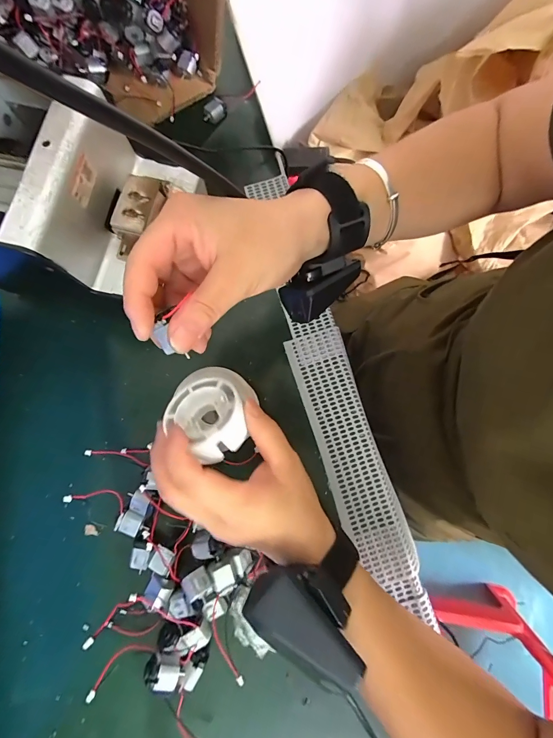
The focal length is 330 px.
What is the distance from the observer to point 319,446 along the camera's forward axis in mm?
314

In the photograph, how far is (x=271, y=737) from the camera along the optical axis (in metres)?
0.294

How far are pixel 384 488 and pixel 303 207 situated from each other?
9.76 inches

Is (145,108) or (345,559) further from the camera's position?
(145,108)

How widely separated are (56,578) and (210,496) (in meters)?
0.211

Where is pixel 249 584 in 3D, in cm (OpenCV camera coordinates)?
(-2.3, 18.0, 29.7)

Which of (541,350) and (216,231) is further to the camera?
(541,350)

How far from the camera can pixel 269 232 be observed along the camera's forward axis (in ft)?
0.561

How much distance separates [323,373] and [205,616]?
0.721 ft

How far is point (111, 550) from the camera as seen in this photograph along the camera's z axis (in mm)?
295

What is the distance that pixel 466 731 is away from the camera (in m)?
0.207

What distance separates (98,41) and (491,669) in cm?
144.2

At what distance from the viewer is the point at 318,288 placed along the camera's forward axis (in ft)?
0.756

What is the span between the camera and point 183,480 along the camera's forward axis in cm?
19.3

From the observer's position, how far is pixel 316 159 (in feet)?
2.515

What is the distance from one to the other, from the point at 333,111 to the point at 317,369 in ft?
2.506

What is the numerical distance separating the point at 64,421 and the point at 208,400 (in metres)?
0.186

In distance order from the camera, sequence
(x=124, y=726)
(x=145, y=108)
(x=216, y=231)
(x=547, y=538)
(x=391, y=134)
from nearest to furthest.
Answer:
(x=216, y=231), (x=547, y=538), (x=124, y=726), (x=145, y=108), (x=391, y=134)

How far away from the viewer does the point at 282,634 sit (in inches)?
7.46

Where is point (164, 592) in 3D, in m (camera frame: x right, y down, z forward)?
(-0.085, 0.166, 0.264)

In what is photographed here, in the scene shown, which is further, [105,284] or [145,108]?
[145,108]

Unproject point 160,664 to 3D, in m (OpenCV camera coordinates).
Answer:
(-0.085, 0.213, 0.260)

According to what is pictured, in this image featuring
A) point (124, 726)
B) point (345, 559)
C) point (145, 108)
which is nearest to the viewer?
point (345, 559)
